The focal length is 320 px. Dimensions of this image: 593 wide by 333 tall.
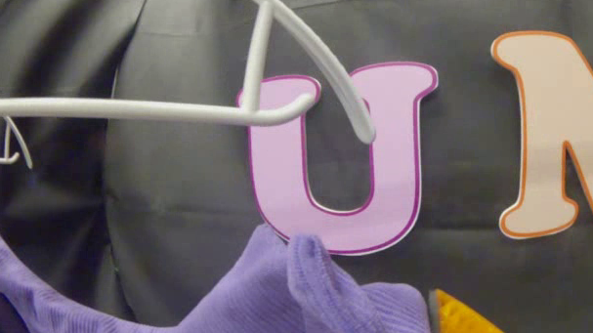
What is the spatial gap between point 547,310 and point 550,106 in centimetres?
31.2

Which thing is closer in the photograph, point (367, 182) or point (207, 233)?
point (367, 182)

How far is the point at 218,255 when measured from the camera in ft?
1.582

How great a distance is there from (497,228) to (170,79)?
589 millimetres

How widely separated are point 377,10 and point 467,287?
1.479 ft

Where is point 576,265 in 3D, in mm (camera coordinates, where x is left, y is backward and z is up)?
(-341, -258, -153)

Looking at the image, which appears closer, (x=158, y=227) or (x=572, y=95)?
(x=572, y=95)

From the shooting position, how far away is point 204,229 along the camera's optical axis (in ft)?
1.623

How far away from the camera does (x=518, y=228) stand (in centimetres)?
29.6

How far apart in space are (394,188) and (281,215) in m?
0.157

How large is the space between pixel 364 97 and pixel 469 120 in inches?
5.37

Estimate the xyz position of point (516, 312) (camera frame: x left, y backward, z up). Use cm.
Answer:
(-26.3, -28.9, -22.4)

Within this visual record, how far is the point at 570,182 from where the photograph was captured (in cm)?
26.5

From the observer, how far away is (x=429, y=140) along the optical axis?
1.135 feet

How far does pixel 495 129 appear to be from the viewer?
309 millimetres

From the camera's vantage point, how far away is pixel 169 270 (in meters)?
0.543

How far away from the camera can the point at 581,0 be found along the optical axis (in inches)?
9.90

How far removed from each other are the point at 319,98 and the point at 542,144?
0.972 feet

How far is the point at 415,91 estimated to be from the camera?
13.81 inches

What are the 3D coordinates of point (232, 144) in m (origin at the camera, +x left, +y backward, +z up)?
(0.099, -0.464, 0.037)

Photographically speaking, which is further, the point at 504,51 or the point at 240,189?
the point at 240,189
